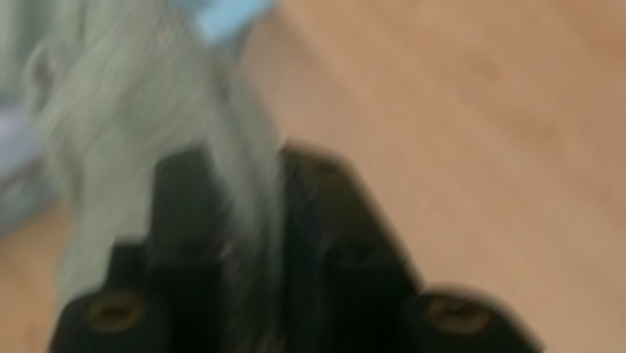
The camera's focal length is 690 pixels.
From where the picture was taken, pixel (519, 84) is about 32.6 centimeters away.
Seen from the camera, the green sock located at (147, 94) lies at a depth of 11.9 centimeters.
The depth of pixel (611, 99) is 33.4 centimeters.
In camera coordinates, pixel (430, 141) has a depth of 30.3 centimeters.
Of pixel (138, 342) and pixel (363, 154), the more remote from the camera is pixel (363, 154).
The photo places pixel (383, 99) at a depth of 30.5 centimeters.
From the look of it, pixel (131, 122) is 12.1 centimeters from the camera.
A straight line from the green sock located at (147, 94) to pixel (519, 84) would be 23.9 centimeters long.
